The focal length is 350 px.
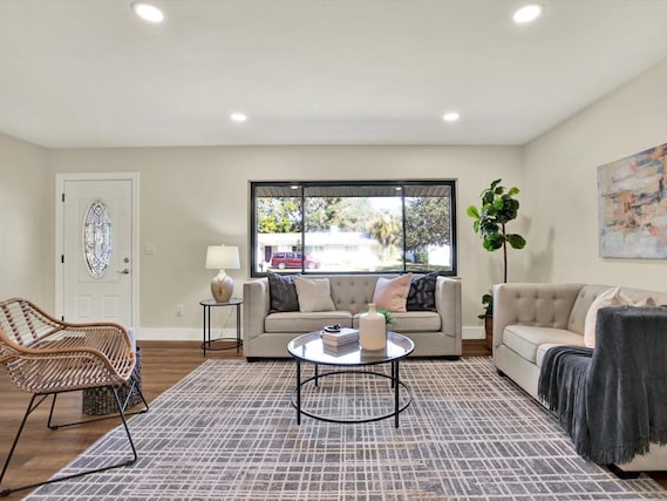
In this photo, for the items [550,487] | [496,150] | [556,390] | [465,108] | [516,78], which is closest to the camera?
[550,487]

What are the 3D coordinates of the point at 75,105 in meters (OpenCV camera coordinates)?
(-2.28, -1.29, 3.25)

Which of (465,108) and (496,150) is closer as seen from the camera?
(465,108)

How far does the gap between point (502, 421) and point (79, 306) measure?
4859mm

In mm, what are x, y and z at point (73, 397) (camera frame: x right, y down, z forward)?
(-1976, 1116, 2792)

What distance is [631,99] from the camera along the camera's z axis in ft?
8.65

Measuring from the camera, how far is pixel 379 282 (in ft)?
12.7

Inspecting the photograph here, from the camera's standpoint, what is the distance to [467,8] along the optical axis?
188 cm

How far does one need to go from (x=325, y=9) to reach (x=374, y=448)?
2411 millimetres

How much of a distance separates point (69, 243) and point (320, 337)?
3.76 meters

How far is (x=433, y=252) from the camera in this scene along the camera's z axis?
442cm

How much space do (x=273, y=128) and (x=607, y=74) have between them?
295 centimetres

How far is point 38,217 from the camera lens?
14.7 ft

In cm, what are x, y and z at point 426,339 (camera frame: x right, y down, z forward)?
(91, 87, 343)

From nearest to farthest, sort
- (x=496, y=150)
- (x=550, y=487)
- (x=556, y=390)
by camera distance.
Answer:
(x=550, y=487) < (x=556, y=390) < (x=496, y=150)

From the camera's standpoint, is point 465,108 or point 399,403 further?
point 465,108

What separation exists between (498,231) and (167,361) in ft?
12.7

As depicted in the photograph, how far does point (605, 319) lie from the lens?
166 centimetres

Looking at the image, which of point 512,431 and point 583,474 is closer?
point 583,474

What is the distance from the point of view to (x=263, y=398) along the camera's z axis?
2654 mm

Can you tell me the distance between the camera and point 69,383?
1.87m

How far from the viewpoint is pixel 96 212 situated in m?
4.56

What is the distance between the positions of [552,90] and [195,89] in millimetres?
2911
